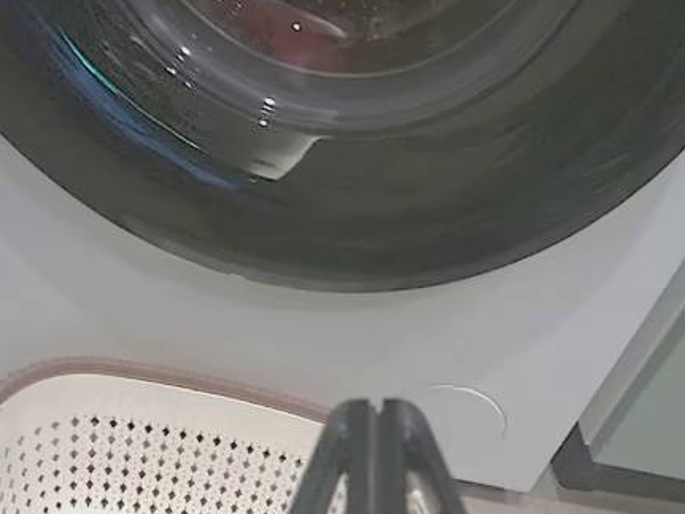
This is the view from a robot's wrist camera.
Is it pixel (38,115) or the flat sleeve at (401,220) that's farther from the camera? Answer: This image doesn't seem to have a flat sleeve in it.
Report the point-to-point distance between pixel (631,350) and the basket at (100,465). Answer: It comes to 436 millimeters.
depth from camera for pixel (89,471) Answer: Estimated at 589 millimeters.
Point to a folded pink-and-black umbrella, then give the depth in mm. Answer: I can't tell, because I don't see any folded pink-and-black umbrella.
